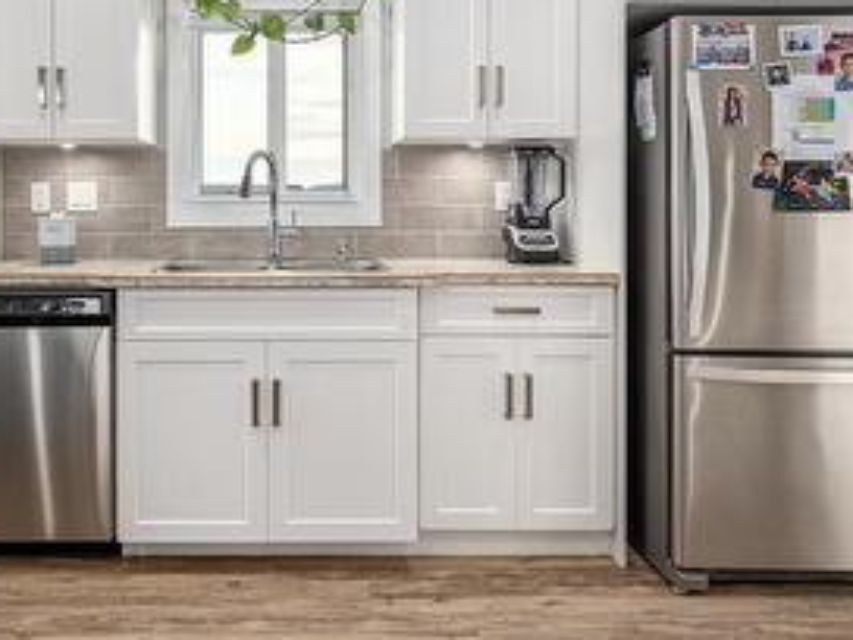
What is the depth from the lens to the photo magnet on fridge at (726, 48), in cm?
312.7
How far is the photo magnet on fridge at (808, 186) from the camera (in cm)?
308.6
